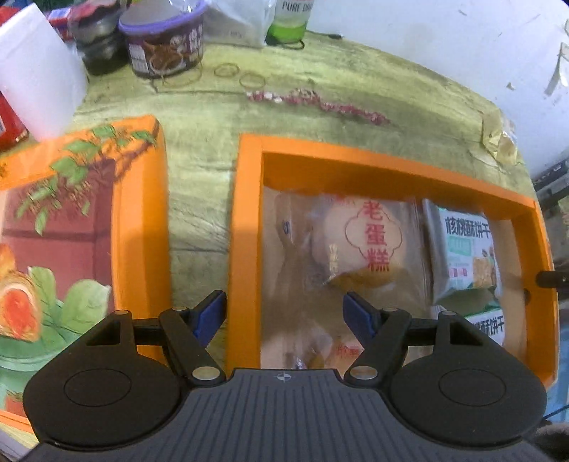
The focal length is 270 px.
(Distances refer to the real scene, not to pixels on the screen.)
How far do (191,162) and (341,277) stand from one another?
0.159 m

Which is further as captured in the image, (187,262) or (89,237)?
(187,262)

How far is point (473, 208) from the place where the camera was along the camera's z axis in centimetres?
23.9

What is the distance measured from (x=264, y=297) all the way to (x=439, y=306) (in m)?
0.150

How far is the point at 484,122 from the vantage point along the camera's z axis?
0.346 meters

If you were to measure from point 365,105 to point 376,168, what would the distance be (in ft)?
0.484

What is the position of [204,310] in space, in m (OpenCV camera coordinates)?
(-0.036, 0.035, 0.112)

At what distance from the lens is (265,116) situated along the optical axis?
25.4 centimetres

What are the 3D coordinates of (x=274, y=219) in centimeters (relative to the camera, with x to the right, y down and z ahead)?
(-0.8, -1.1, 20.9)

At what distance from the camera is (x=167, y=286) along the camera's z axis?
175mm

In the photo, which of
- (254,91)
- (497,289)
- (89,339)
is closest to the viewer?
(89,339)

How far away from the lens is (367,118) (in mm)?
282

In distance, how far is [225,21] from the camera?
24.6cm

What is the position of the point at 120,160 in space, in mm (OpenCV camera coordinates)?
(-125, -56, 170)

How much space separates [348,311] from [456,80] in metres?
0.534

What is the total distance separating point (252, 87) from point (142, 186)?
0.578ft

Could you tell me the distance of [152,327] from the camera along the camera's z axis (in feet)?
0.286

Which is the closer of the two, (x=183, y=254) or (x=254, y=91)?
(x=183, y=254)

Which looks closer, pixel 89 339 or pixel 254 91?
pixel 89 339

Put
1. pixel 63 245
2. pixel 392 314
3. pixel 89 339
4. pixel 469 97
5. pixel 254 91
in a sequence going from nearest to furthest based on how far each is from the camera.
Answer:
pixel 89 339 < pixel 392 314 < pixel 63 245 < pixel 254 91 < pixel 469 97

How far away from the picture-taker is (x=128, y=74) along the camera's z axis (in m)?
0.248

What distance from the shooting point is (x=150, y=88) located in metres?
0.245

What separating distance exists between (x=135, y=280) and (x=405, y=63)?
494 millimetres
